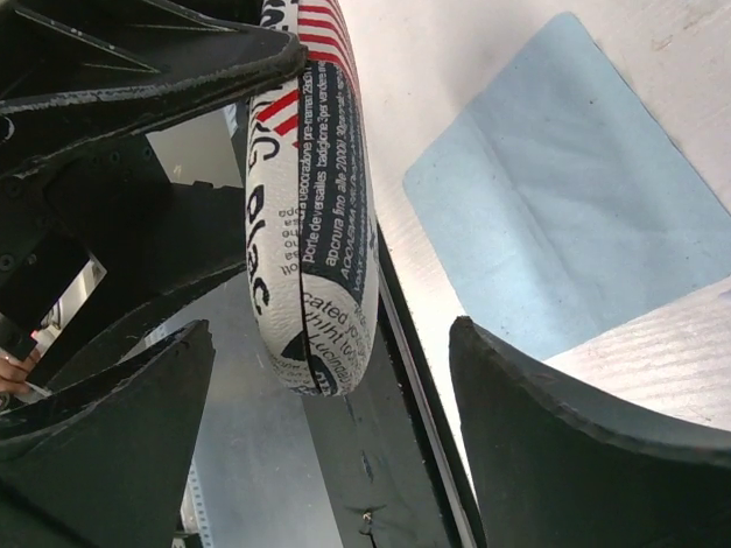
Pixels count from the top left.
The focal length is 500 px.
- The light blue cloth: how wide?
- 12.9 centimeters
